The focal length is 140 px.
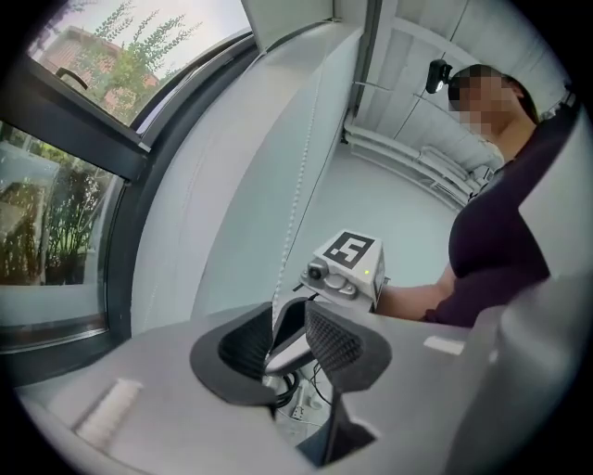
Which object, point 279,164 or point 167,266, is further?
point 279,164

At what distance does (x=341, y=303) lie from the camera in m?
0.139

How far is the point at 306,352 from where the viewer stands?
103 millimetres

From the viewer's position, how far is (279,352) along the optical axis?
108mm

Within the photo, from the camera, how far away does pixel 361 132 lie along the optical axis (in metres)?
1.348

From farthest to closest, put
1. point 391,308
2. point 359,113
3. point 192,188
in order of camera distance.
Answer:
point 359,113, point 192,188, point 391,308

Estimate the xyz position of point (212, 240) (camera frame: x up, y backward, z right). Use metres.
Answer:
(-0.008, -0.203, -0.126)

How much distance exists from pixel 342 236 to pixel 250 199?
175 millimetres

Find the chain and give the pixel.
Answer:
[298, 186]

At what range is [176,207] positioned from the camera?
226 millimetres

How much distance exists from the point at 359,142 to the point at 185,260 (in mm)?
2075

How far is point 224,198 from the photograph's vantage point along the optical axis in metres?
0.208

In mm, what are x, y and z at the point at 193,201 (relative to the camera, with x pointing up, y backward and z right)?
(61, -219, -180)

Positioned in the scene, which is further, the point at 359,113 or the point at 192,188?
the point at 359,113

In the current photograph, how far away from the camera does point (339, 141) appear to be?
5.719 ft

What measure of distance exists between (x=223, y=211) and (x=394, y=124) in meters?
2.225

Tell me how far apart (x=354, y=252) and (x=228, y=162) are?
243 mm

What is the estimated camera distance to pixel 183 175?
0.761ft
